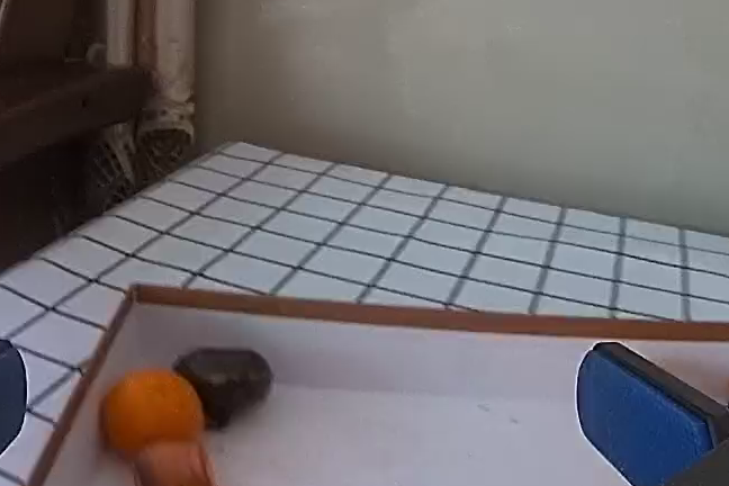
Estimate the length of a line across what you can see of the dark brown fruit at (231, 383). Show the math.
Physical size ≈ 3.2 cm
Endpoints: (209, 348), (248, 411)
Size in the image = √((248 - 209)² + (411 - 348)²) = 74 px
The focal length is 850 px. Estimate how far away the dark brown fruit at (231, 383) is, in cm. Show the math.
Distance = focal length · physical size / size in the image = 850 · 3.2 / 74 = 36.8 cm
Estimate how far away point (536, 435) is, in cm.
35.0
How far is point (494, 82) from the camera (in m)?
0.671
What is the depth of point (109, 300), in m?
0.451
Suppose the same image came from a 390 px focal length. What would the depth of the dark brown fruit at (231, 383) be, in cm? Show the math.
Distance = focal length · physical size / size in the image = 390 · 3.2 / 74 = 16.9 cm
